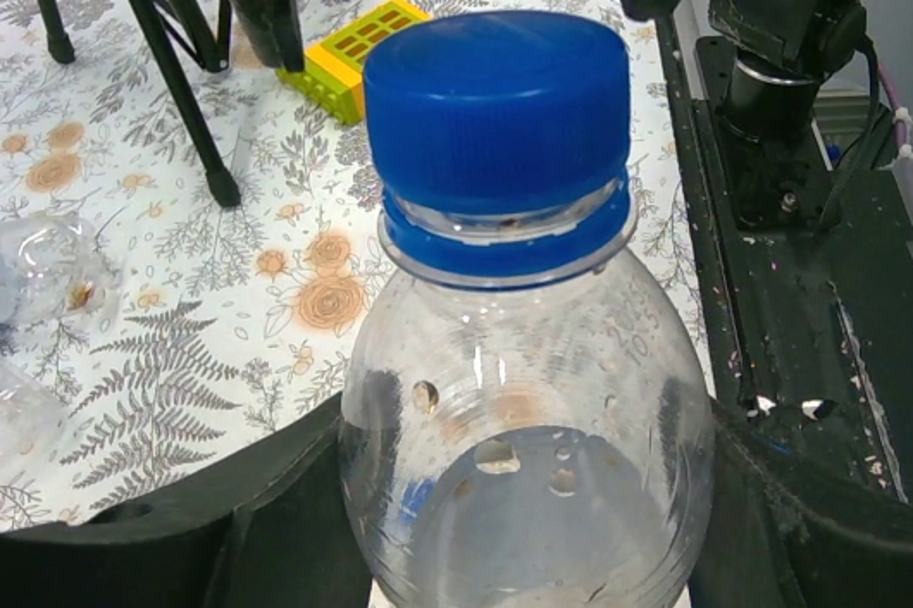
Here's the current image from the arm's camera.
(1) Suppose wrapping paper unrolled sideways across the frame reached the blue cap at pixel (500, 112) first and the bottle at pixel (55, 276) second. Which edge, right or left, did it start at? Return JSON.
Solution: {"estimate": "right"}
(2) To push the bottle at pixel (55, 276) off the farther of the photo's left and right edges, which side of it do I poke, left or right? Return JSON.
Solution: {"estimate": "left"}
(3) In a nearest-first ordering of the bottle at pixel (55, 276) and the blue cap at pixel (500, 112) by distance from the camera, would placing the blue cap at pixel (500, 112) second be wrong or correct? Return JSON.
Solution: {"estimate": "wrong"}
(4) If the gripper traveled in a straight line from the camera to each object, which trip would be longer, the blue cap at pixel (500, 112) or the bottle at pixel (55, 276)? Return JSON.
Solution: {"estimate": "the bottle"}
